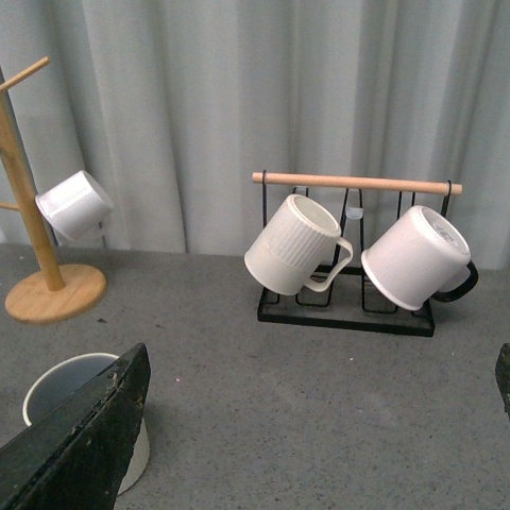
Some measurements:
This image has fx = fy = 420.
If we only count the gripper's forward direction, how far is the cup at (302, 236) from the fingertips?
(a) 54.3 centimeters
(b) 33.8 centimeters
b
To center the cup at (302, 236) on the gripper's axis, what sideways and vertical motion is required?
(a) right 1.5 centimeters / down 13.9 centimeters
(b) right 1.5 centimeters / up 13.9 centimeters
a
